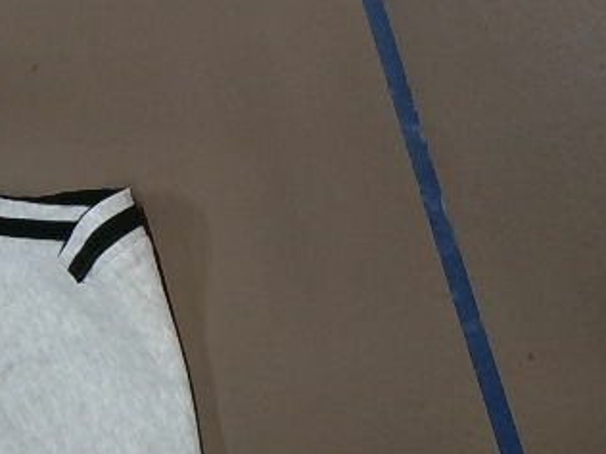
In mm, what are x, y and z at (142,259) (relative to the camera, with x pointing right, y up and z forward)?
(-84, -17, 469)

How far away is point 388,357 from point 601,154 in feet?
0.430

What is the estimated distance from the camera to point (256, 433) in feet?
1.431

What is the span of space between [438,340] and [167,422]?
0.489ft

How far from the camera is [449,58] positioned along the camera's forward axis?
428 millimetres

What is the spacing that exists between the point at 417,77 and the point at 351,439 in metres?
0.177

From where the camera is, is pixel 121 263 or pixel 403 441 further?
pixel 121 263

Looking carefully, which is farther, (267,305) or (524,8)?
(267,305)

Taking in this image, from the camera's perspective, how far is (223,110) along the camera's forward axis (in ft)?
1.591

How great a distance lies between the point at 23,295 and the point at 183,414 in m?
0.135

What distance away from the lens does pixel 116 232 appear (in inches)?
18.53

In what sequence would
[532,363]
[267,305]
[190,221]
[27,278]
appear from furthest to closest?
[27,278]
[190,221]
[267,305]
[532,363]

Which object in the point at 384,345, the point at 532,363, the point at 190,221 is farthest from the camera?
the point at 190,221

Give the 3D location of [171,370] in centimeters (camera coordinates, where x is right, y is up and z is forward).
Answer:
(-6.8, -7.4, 45.5)

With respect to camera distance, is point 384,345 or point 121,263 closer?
point 384,345

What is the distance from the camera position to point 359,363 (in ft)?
1.370

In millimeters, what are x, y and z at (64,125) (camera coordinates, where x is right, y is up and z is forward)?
(-142, 60, 537)

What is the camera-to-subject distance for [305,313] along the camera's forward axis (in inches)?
17.18

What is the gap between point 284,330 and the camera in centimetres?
44.0

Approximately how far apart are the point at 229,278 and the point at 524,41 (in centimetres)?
18.6

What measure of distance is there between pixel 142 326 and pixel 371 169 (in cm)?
14.4

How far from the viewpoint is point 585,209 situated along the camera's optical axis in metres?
0.383

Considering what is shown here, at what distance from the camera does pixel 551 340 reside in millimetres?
378
